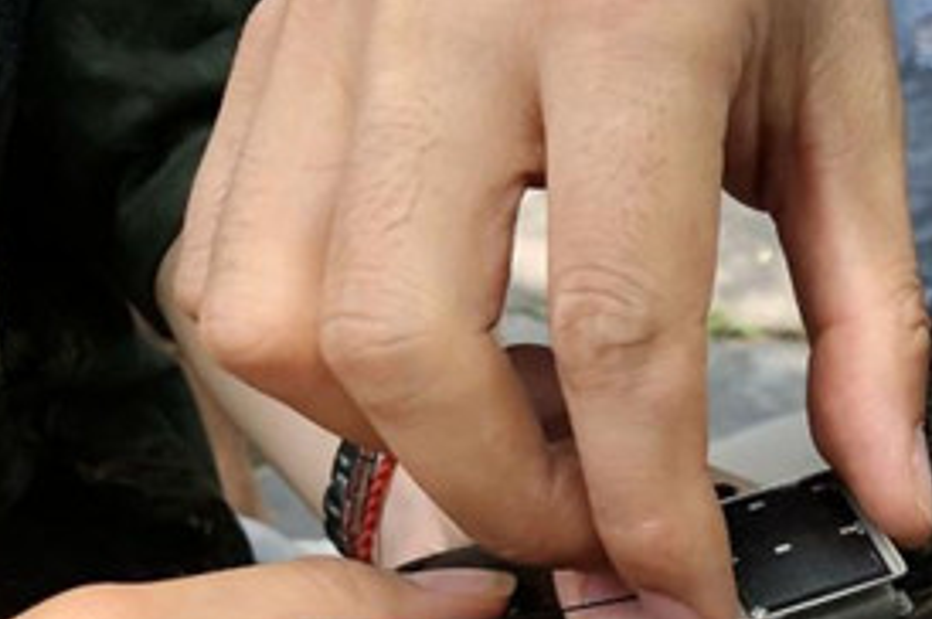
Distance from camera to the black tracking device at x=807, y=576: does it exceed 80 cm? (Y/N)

N

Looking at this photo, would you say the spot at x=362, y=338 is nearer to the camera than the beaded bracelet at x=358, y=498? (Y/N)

Y

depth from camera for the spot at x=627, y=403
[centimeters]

~31.6 cm

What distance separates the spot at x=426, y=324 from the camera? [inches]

~12.3 in

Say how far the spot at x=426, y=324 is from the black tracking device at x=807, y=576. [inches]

~2.6 in

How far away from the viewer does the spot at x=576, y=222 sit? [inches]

~12.2 in

